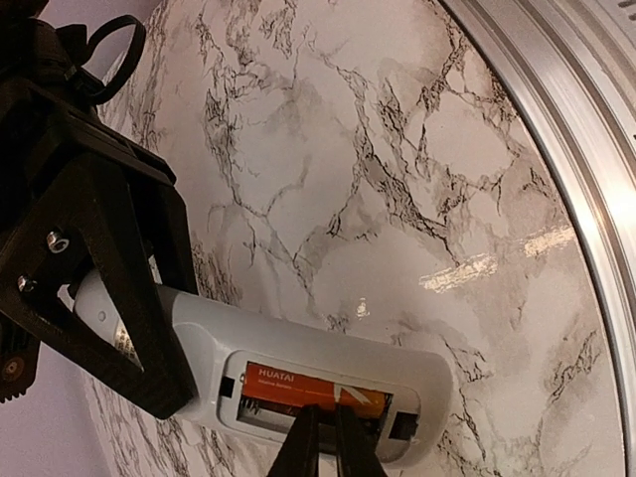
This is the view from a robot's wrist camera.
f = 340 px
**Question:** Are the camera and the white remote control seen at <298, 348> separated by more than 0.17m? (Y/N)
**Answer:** N.

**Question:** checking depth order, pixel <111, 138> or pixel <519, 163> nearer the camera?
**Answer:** Looks like pixel <111, 138>.

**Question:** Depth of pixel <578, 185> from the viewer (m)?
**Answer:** I'd say 0.134m.

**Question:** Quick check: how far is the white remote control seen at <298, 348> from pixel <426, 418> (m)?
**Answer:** I get 0.046m.

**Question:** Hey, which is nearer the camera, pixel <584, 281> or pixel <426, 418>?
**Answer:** The nearer one is pixel <426, 418>.

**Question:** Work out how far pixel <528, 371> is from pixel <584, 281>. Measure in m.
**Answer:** They're about 0.054m apart.

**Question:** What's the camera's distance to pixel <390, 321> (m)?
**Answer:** I'd say 0.186m.

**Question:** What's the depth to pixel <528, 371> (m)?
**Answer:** The depth is 0.143m.

